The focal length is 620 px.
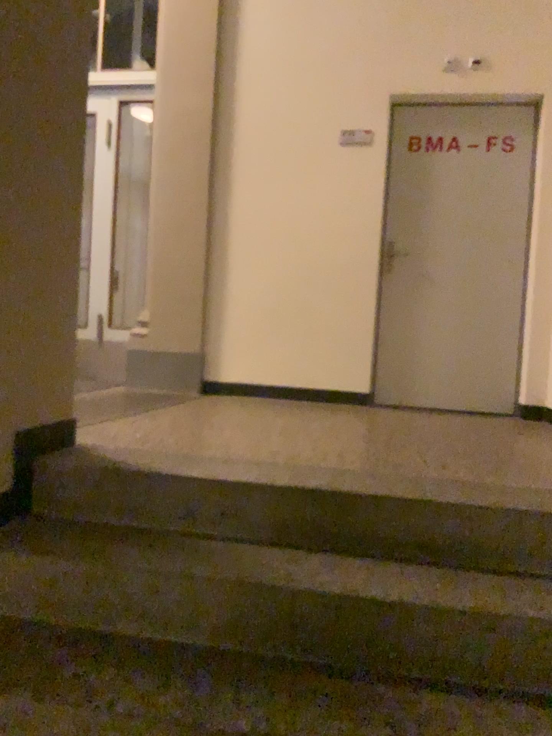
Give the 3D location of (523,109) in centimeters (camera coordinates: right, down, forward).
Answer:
(158, -159, 394)

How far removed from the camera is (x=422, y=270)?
410 centimetres

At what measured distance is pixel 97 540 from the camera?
1.59m

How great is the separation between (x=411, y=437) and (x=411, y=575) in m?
1.18

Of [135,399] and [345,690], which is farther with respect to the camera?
[135,399]

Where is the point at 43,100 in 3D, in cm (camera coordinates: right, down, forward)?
(-66, -74, 175)

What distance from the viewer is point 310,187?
411 centimetres

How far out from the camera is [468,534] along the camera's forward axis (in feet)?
5.31

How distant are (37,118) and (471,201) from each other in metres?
3.03

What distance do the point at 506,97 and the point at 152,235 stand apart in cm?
243

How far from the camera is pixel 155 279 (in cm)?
420

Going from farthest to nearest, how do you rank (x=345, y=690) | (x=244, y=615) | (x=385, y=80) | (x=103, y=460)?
1. (x=385, y=80)
2. (x=103, y=460)
3. (x=244, y=615)
4. (x=345, y=690)

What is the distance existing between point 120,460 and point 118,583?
0.49 m

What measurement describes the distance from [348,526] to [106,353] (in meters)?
3.60

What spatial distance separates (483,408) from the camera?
13.2 ft

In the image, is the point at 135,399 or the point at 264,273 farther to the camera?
the point at 264,273

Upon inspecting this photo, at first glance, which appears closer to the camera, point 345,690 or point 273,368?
point 345,690

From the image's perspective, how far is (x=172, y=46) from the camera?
13.5 feet

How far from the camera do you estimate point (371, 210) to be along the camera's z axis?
13.3 ft

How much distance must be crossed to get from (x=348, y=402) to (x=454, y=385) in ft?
2.31

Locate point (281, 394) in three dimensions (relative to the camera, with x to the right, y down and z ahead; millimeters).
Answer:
(47, 230, 4199)

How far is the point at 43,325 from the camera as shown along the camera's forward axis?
1.85m

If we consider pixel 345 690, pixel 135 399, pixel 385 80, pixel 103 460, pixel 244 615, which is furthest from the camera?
pixel 385 80
